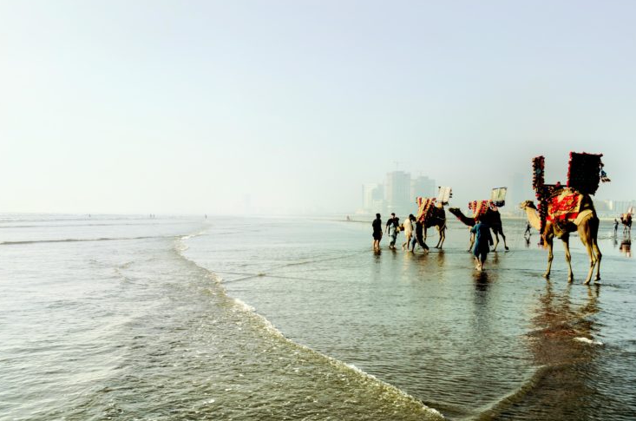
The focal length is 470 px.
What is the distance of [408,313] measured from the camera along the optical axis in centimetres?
871

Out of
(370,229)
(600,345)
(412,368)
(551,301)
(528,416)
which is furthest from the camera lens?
(370,229)

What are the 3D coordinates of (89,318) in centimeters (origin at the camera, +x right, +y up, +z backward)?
(-409, -194, -824)

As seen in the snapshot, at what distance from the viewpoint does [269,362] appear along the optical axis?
5.63 meters

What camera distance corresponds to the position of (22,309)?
8.99 metres

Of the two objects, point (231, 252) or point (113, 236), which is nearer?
point (231, 252)

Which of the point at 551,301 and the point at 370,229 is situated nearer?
the point at 551,301

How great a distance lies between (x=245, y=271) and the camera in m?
15.5

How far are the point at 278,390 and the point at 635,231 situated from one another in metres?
76.7

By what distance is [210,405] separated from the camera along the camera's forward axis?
4.25 metres

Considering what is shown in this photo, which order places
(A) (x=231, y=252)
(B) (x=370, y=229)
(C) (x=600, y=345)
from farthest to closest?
(B) (x=370, y=229) > (A) (x=231, y=252) > (C) (x=600, y=345)

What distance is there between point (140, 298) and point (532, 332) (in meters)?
7.92

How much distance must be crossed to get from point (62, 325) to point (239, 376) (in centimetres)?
429

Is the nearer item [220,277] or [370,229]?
[220,277]

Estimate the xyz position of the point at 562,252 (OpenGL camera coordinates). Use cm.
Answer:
(1378, -239, -2666)

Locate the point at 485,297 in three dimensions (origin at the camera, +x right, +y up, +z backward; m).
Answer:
(3.81, -2.00, -10.71)

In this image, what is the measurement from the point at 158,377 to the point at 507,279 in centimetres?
1183

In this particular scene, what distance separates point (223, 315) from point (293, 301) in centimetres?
194

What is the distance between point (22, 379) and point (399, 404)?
409cm

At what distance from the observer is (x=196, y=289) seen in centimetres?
1145

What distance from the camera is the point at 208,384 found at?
4.84 meters

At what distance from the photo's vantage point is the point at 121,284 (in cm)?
1241

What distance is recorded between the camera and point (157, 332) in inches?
284
